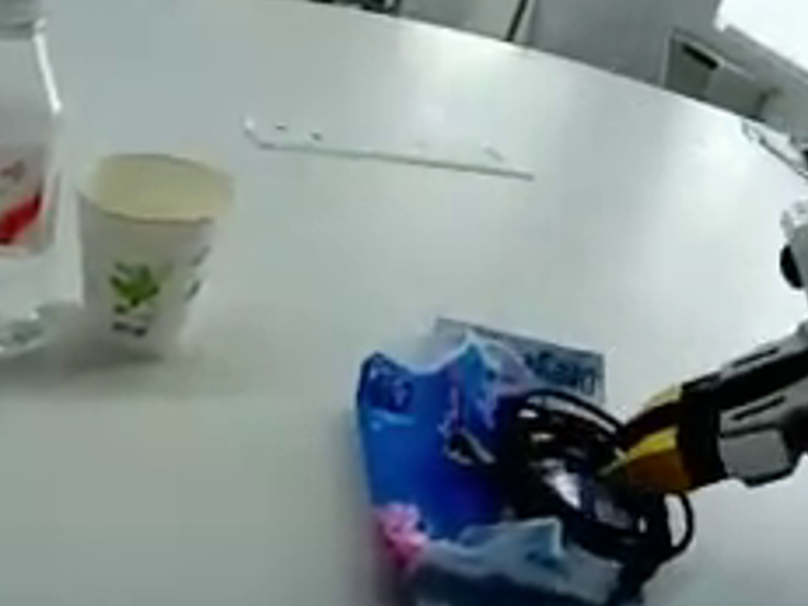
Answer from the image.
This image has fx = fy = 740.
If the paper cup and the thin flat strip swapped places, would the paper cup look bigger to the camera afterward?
No.
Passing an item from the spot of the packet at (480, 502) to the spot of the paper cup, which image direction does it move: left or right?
Left.
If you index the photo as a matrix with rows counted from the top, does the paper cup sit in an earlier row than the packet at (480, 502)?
Yes.
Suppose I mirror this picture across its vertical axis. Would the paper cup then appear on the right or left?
Right.
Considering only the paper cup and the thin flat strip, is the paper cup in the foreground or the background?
The foreground.
